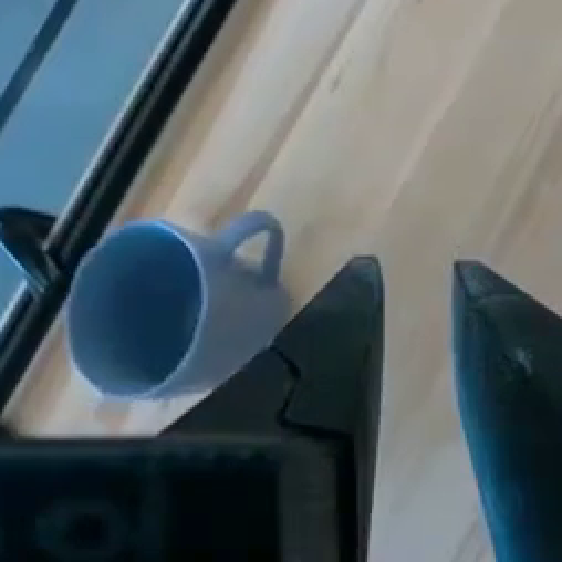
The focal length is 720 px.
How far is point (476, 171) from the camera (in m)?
0.40
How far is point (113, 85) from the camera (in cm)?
186.2
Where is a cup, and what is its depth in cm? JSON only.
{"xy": [180, 310], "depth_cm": 43.3}
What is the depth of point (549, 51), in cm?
40.1
